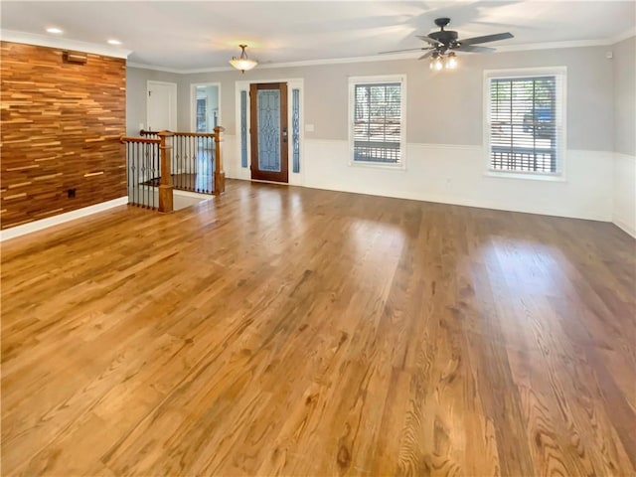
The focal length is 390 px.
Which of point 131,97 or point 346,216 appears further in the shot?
point 131,97

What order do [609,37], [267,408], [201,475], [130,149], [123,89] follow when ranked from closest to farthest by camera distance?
[201,475] < [267,408] < [609,37] < [123,89] < [130,149]

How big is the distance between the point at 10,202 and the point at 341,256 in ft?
13.7

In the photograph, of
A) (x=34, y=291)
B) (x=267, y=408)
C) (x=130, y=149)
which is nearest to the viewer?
(x=267, y=408)

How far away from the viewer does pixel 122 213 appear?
607 centimetres

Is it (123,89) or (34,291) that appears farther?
(123,89)

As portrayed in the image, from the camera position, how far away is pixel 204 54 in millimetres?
6969

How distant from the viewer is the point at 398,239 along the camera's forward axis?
487 cm

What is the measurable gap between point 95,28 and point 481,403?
227 inches

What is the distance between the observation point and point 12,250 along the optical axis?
4.41 metres

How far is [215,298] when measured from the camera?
126 inches

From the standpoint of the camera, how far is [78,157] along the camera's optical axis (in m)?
5.73

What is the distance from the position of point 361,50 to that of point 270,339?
5.51m

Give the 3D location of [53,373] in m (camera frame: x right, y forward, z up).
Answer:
(-1.51, 2.24, -0.77)

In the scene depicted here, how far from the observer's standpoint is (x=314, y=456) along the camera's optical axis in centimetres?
168

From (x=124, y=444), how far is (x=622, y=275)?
4.34m

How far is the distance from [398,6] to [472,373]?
3.61 meters

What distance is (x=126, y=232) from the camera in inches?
200

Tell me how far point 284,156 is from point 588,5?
5754 mm

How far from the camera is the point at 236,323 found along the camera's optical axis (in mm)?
2816

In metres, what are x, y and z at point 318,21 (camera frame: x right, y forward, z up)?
(0.01, 4.61, 2.56)

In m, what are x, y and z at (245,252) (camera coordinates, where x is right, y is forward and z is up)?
(-0.79, 4.29, -0.16)

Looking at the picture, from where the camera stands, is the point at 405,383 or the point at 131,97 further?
the point at 131,97
